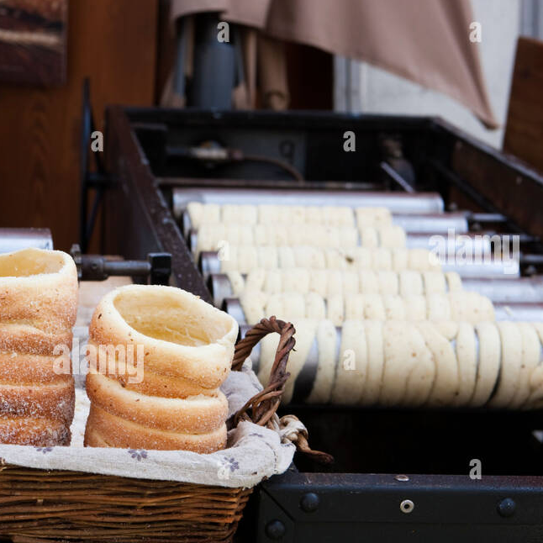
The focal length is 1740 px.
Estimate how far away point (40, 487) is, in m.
1.04
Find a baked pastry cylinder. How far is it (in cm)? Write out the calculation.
Position in the image: (7, 350)
Opposite edges: (1, 444), (14, 253)
Apparent span = √((14 − 1)² + (444 − 253)²) = 191 px
Actual span ≈ 11.5 cm
Distance from the camera = focal length × actual span / apparent span = 1740 × 11.5 / 191 = 104.8 cm
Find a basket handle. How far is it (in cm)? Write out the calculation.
Position in the image: (273, 387)
Opposite edges: (257, 323), (313, 460)
Apparent span = √((313 − 257)² + (460 − 323)²) = 148 px
Actual span ≈ 9.4 cm
Distance from the camera = focal length × actual span / apparent span = 1740 × 9.4 / 148 = 110.5 cm
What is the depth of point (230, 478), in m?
1.03
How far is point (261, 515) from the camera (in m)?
1.07
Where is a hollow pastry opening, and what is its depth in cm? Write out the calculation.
Position in the image: (171, 317)
Opposite edges: (113, 301), (229, 331)
Apparent span = √((229 − 113)² + (331 − 301)²) = 120 px
Actual span ≈ 7.6 cm
Distance from the camera = focal length × actual span / apparent span = 1740 × 7.6 / 120 = 110.2 cm
